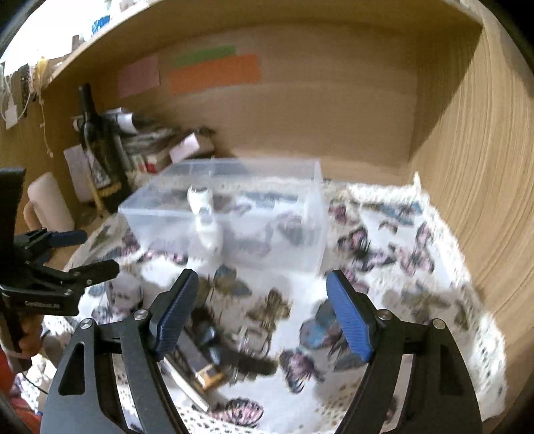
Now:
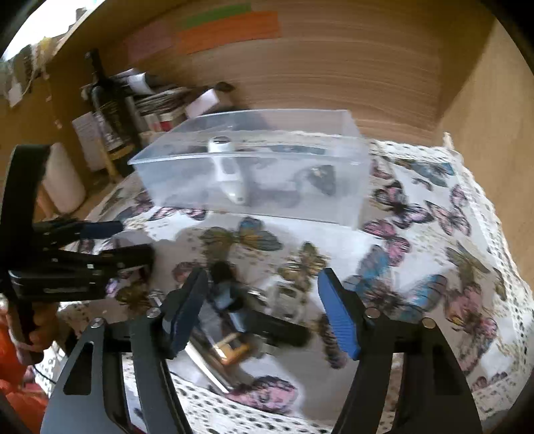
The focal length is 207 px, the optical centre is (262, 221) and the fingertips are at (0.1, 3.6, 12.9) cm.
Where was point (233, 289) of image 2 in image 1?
[211, 328]
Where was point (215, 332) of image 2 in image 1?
[196, 363]
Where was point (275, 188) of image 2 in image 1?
[247, 238]
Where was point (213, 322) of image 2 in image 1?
[195, 355]
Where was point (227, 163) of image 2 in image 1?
[205, 214]
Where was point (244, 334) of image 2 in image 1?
[219, 365]
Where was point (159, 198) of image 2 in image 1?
[144, 241]
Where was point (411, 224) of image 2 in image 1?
[371, 268]
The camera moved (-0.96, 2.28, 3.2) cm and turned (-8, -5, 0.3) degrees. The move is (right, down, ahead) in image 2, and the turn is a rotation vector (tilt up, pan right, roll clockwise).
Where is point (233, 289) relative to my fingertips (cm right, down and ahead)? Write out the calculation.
In image 1: (211, 328)
Lens distortion: too large to triangulate
Estimated depth ≈ 13.4 cm
Right of the camera ≈ -1.9 cm
Down from the camera ≈ 4.6 cm
From the fingertips = (right, down, depth) − fingertips = (-1.9, 4.6, 13.4) − (0.1, 3.6, 12.9) = (-2.0, 1.0, 0.5) cm
Between the fingers? maybe
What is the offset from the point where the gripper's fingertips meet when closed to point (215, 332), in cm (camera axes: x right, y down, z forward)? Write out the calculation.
In image 1: (196, 363)
Lens distortion: too large to triangulate
Estimated depth ≈ 12.4 cm
Right of the camera ≈ -3.2 cm
Down from the camera ≈ 7.5 cm
From the fingertips = (right, down, depth) − fingertips = (-3.2, 7.5, 12.4) − (0.1, 3.6, 12.9) = (-3.3, 3.9, -0.5) cm
Between the fingers? no
